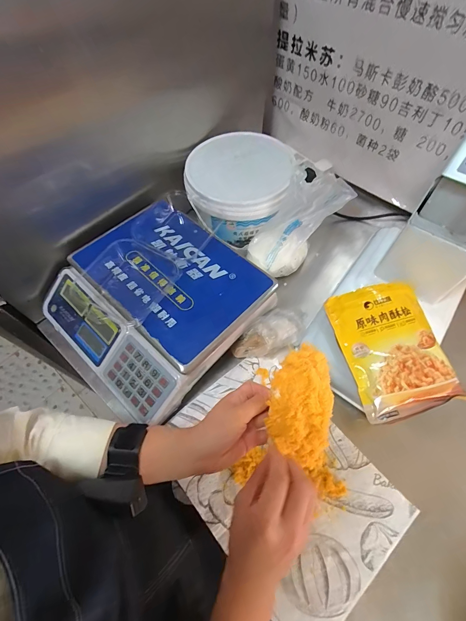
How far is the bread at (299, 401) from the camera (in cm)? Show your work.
Opposite edges: (309, 344), (295, 461)
Actual size ≈ 14.4 cm
Apparent size = √((309 − 295)² + (461 − 344)²) = 118 px
Focal length ≈ 290 px
Depth = focal length × actual size / apparent size = 290 × 14.4 / 118 = 35.4 cm
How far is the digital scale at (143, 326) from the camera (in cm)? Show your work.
Opposite edges: (226, 243), (91, 388)
Actual size ≈ 35.8 cm
Apparent size = √((226 − 91)² + (388 − 243)²) = 198 px
Depth = focal length × actual size / apparent size = 290 × 35.8 / 198 = 52.4 cm
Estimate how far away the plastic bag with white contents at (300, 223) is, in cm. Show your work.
Opposite edges: (336, 176), (262, 269)
Actual size ≈ 23.5 cm
Apparent size = √((336 − 262)² + (269 − 176)²) = 119 px
Depth = focal length × actual size / apparent size = 290 × 23.5 / 119 = 57.3 cm
